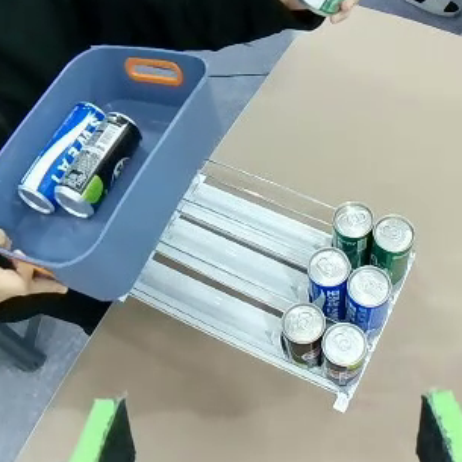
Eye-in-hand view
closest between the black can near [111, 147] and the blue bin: The blue bin
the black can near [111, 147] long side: 126 millimeters
